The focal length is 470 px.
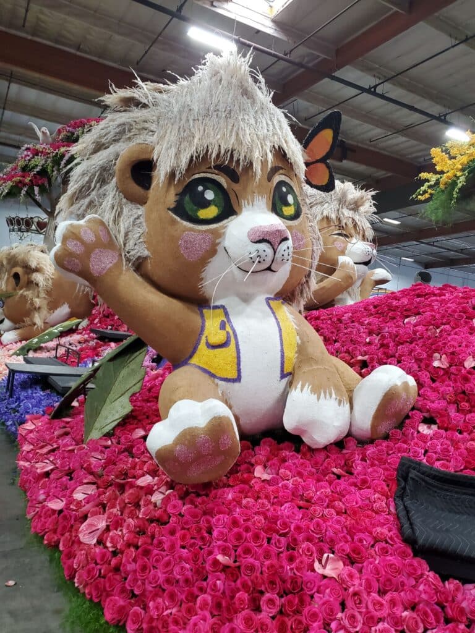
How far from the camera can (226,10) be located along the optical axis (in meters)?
3.25

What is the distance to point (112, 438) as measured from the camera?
3.96 ft

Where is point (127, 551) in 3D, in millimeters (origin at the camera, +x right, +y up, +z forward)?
(-184, -392, 789)

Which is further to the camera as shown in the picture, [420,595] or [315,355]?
[315,355]

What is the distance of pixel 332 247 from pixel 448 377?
106 cm

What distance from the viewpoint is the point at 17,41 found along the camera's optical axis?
3.68 m

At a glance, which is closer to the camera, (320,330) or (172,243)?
(172,243)

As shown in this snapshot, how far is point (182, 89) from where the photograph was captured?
1.03 meters

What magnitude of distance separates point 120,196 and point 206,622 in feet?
2.77

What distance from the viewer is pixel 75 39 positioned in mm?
3869

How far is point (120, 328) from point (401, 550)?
228 centimetres

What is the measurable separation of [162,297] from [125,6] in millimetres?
3231

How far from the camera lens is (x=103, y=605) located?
731 millimetres

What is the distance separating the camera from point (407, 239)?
30.3ft

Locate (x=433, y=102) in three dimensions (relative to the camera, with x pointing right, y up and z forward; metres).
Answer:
(1.90, 2.06, 4.57)

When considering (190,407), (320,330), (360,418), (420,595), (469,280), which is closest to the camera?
(420,595)

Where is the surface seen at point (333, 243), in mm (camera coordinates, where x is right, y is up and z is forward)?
(428, 328, 2119)

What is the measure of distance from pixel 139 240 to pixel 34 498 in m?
0.61

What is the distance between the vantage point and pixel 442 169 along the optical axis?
1.93 meters

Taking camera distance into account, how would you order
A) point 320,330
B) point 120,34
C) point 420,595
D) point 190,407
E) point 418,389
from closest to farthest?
point 420,595
point 190,407
point 418,389
point 320,330
point 120,34

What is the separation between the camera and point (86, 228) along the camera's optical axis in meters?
1.00

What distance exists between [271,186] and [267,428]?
53 cm

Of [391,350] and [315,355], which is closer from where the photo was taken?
[315,355]
